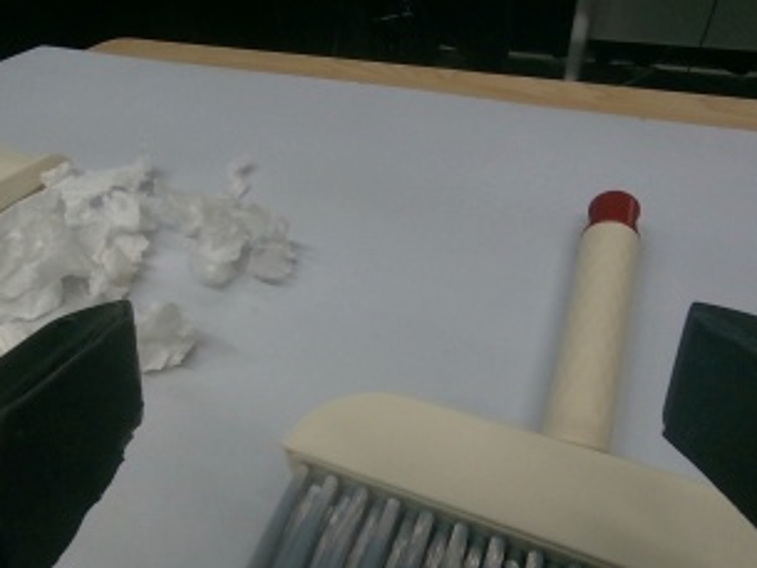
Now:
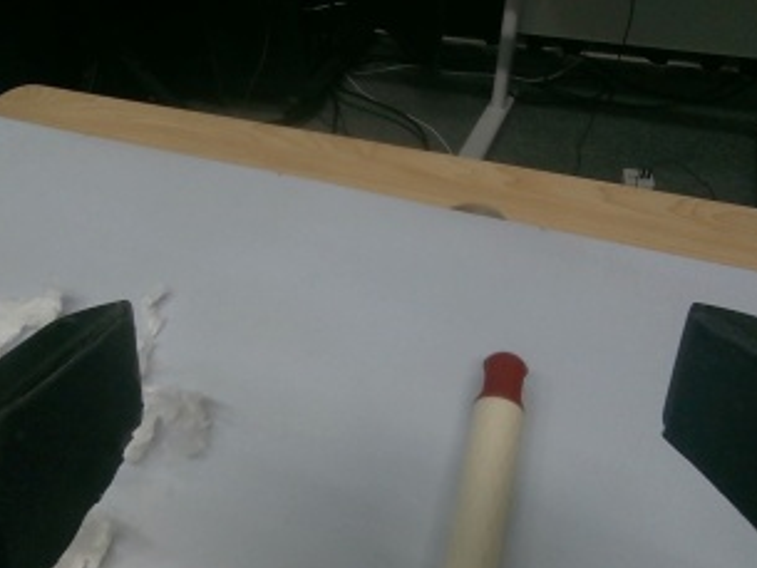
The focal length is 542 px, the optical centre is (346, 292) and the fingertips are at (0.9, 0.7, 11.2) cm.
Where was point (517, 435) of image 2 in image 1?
[634, 254]
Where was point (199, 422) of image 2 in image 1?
[286, 252]
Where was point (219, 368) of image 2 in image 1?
[305, 218]
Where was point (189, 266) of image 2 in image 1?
[276, 145]
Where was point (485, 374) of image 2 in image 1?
[593, 212]
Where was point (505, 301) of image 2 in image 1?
[606, 170]
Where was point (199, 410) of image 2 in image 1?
[286, 241]
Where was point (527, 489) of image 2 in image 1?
[646, 311]
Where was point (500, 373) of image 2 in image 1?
[611, 205]
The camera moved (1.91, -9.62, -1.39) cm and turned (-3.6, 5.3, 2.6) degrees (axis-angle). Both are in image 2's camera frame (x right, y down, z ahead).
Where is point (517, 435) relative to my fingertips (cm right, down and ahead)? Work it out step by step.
Match in image 1: (634, 254)
Lens distortion: small
Corrected for the turn = (634, 254) rotated by (3.6, -5.3, -2.6) degrees = (572, 210)
Shift in y = 210 − 435 = -225 px
Pixels from centre = 210 − 292 = -82 px
Depth = (focal length × move down − pixels from centre × move ahead) ÷ shift = (542 × (-9.62) − (-82) × (-1.39)) ÷ (-225) = (-5214.04 − 113.98) ÷ (-225) = -5328.02 ÷ (-225) = 23.7 cm
Right of the camera = (x − centre x) × depth ÷ focal length = (517 − 346) × 23.7 ÷ 542 = 7.5 cm
Down from the camera = (y − centre y) × depth ÷ focal length = (435 − 292) × 23.7 ÷ 542 = 6.3 cm
Offset = (right, down, depth) − fingertips = (7.5, 6.3, 23.7) − (0.9, 0.7, 11.2) = (6.6, 5.6, 12.5) cm
Is that point where the fingertips would close? no
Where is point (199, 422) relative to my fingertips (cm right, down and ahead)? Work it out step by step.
Match in image 1: (286, 252)
Lens distortion: small
Corrected for the turn = (286, 252) rotated by (3.6, -5.3, -2.6) degrees = (231, 221)
Shift in y = 221 − 422 = -201 px
Pixels from centre = 221 − 292 = -71 px
Depth = (focal length × move down − pixels from centre × move ahead) ÷ shift = (542 × (-9.62) − (-71) × (-1.39)) ÷ (-201) = (-5214.04 − 98.69) ÷ (-201) = -5312.73 ÷ (-201) = 26.4 cm
Right of the camera = (x − centre x) × depth ÷ focal length = (199 − 346) × 26.4 ÷ 542 = -7.2 cm
Down from the camera = (y − centre y) × depth ÷ focal length = (422 − 292) × 26.4 ÷ 542 = 6.3 cm
Offset = (right, down, depth) − fingertips = (-7.2, 6.3, 26.4) − (0.9, 0.7, 11.2) = (-8.1, 5.6, 15.2) cm
Is that point where the fingertips would close? no
